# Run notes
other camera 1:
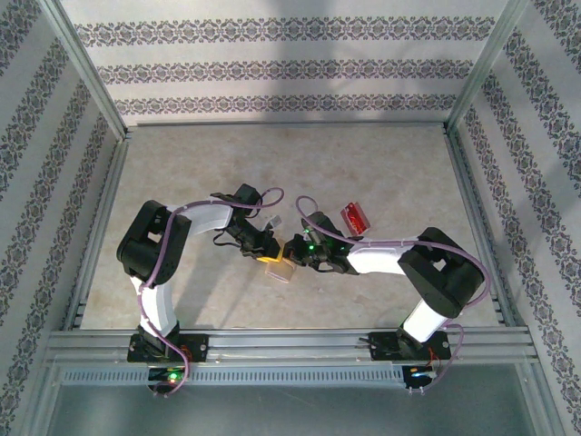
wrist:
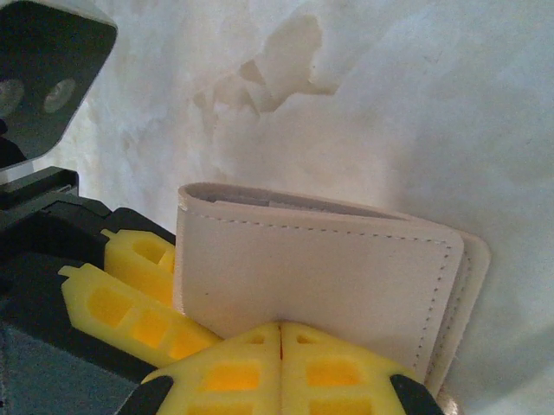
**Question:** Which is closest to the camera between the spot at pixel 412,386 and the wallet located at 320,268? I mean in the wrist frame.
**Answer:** the spot at pixel 412,386

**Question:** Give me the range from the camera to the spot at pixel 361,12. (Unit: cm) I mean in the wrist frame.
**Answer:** 9.2 centimeters

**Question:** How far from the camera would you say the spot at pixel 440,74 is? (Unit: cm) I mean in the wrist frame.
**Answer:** 8.1 centimeters

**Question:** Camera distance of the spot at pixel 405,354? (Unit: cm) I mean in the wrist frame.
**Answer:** 8.6 centimeters

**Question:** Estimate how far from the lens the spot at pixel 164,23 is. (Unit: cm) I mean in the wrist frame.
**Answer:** 16.6 centimeters

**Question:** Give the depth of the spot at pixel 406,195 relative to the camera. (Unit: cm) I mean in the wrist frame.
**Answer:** 9.2 centimeters

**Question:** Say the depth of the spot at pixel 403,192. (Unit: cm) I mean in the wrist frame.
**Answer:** 9.3 centimeters

